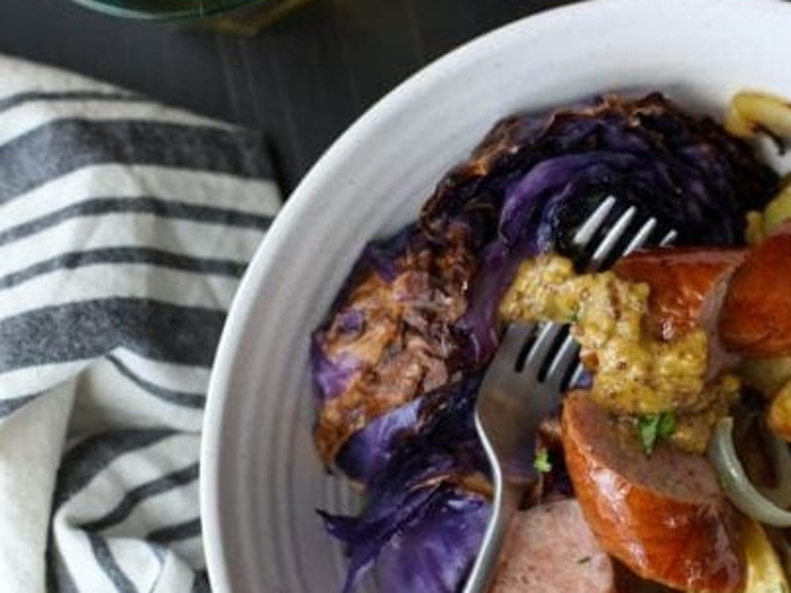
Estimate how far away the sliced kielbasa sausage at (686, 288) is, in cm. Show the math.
Endpoints: (612, 269), (739, 268)
Physical size ≈ 2.7 cm
Size in the image = √((739 - 612)² + (269 - 268)²) = 127 px
Focal length ≈ 3040 px
Distance = focal length × physical size / size in the image = 3040 × 2.7 / 127 = 64.6 cm
